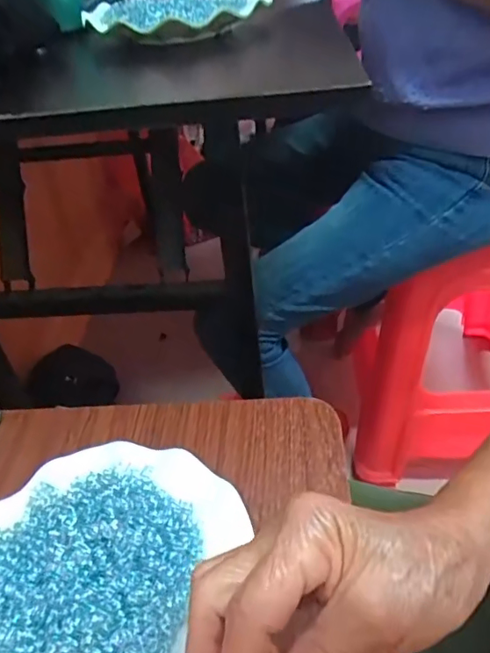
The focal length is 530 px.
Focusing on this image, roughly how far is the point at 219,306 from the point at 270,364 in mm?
126

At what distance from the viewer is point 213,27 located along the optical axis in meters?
0.496

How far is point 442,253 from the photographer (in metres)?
0.634

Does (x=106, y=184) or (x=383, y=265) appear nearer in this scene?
(x=383, y=265)

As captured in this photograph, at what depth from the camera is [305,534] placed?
200 mm

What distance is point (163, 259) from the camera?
1.998 feet

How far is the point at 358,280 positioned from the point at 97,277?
3.610 feet

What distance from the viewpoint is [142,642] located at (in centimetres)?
28.1

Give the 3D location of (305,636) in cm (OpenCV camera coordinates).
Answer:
(2.3, 11.7, 19.8)

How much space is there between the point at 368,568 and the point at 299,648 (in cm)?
3.9

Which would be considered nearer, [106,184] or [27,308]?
[27,308]

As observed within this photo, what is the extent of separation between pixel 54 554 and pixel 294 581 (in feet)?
0.586

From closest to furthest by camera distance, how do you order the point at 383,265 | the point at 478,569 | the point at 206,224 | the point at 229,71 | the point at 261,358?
the point at 478,569, the point at 229,71, the point at 206,224, the point at 383,265, the point at 261,358

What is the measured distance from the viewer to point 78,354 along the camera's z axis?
1.128 metres

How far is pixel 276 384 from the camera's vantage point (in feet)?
2.401

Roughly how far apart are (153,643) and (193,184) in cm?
40.7

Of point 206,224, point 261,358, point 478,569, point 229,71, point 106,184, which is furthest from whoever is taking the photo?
point 106,184

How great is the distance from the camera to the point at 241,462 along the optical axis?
0.391 m

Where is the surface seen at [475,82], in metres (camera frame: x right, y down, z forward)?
(0.249, -0.264, 0.571)

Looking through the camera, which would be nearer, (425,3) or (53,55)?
(425,3)

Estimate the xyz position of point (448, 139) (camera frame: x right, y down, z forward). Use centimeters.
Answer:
(23.1, -21.2, 60.3)

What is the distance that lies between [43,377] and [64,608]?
0.818 meters

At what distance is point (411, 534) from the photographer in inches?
8.08
